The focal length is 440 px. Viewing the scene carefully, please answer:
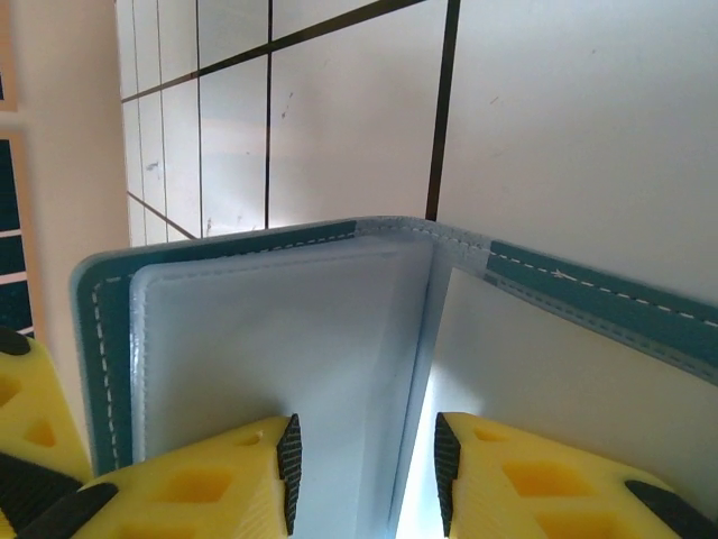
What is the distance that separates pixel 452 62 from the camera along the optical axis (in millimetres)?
99

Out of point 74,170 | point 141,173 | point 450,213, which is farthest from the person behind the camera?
point 74,170

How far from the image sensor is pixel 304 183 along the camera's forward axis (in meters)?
0.161

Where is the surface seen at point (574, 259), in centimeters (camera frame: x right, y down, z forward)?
(3.9, -0.3, 8.0)

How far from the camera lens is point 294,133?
0.538 ft

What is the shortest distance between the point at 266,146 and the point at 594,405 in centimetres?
15.4

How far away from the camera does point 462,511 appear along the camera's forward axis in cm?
7.4

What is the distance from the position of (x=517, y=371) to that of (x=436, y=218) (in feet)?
0.131

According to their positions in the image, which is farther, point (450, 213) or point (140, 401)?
point (450, 213)

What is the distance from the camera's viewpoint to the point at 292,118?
164mm

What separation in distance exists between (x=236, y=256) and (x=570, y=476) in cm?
6.4

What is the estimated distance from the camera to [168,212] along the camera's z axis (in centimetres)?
34.8

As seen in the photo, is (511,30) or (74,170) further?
(74,170)

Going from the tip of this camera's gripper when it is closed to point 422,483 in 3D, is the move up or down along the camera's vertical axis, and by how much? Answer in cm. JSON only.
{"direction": "down", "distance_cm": 2.4}

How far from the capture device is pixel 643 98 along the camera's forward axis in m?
0.069

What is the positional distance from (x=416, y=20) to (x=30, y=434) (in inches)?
4.76

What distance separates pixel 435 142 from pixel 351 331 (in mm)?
50

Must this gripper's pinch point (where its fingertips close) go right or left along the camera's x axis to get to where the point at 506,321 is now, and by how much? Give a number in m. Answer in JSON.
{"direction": "right", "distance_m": 0.029}

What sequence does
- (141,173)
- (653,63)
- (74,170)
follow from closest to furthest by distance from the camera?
(653,63) < (141,173) < (74,170)

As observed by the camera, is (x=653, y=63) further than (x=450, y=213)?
No

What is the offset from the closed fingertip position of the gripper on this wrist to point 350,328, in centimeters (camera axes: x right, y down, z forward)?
(-0.4, -2.3, 0.0)

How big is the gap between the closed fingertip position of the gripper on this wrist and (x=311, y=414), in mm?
13

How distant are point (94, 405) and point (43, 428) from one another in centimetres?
2.2

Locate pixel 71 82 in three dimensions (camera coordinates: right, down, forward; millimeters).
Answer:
(-338, -225, 515)

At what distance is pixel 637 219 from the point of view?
7.1 centimetres

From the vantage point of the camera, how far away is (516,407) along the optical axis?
94 millimetres

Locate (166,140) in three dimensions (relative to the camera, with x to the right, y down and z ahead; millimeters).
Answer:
(-145, -101, 333)
